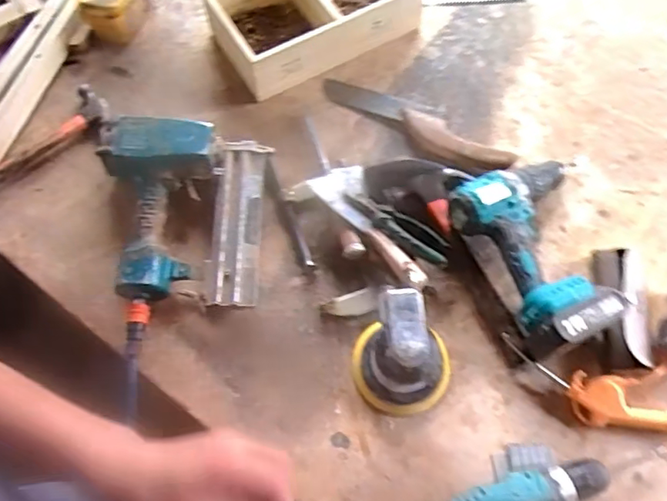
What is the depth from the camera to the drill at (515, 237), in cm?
70.8
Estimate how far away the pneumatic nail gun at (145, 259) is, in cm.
74.3
